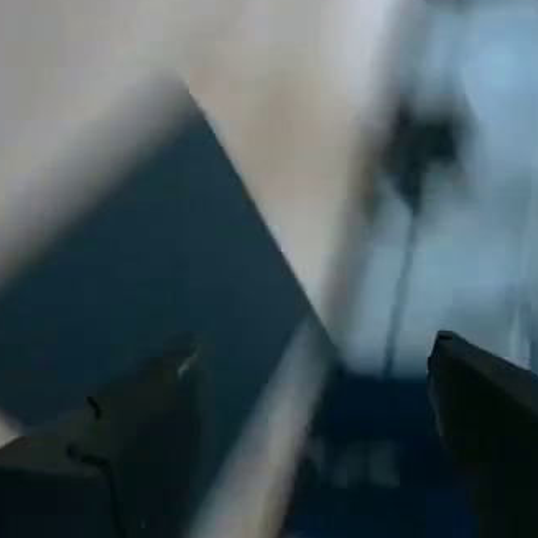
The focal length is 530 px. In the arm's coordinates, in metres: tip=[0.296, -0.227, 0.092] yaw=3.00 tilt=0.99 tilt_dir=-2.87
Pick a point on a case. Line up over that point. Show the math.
Case: at (129, 298)
Where the gripper would land: (92, 328)
Offset right in the image ≈ 0.012 m
Offset up in the image ≈ 0.009 m
Image right, in the arm's axes = (cos(yaw), sin(yaw)) = (cos(3.00), sin(3.00)) = (-0.990, 0.141)
Image up, in the arm's axes = (-sin(yaw), cos(yaw)) = (-0.141, -0.990)
Move = offset right × image right + offset up × image up = 0.012 × (-0.990, 0.141) + 0.009 × (-0.141, -0.990) = (-0.013, -0.007) m
Target = tip + move = (0.296, -0.227) + (-0.013, -0.007) = (0.283, -0.234) m
Distance to move = √((-0.013)² + (-0.007)²) = 0.015 m
Lined up already (within 0.02 m)? 0.015 < 0.02, so yes
